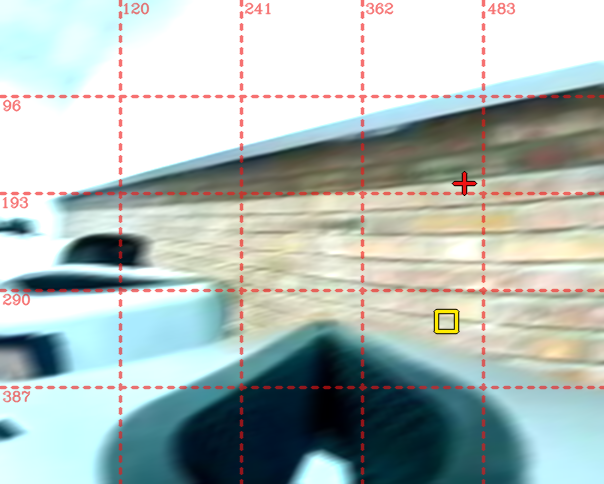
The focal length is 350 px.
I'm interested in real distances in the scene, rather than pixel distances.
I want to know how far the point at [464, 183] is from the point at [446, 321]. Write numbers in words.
two hundred ninety-one millimetres
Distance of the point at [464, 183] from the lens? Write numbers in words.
six hundred seventy-five millimetres
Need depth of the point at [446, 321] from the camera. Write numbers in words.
six hundred ninety-four millimetres
